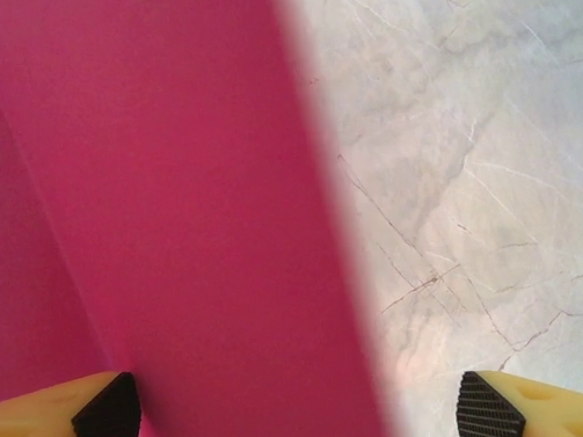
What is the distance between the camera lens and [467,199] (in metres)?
0.169

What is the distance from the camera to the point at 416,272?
0.156 metres

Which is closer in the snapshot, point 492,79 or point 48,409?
point 48,409

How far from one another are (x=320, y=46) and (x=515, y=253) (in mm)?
115

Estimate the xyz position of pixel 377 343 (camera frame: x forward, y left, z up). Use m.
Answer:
(0.148, -0.028, -0.041)

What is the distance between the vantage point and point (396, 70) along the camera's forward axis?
5.96 inches

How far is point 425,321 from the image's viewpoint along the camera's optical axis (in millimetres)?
159

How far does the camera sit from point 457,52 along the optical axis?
6.52 inches

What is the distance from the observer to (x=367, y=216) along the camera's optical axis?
5.73 inches

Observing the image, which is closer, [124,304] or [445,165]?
[124,304]

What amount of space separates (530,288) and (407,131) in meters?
0.091

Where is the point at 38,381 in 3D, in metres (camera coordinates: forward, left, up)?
(0.100, 0.056, -0.036)

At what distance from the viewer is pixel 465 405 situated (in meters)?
0.090

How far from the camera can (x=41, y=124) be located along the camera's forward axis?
0.320 ft

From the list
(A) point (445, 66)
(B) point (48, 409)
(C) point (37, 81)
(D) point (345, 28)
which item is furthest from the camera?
(A) point (445, 66)

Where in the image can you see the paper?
(161, 198)

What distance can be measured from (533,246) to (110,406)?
174 millimetres
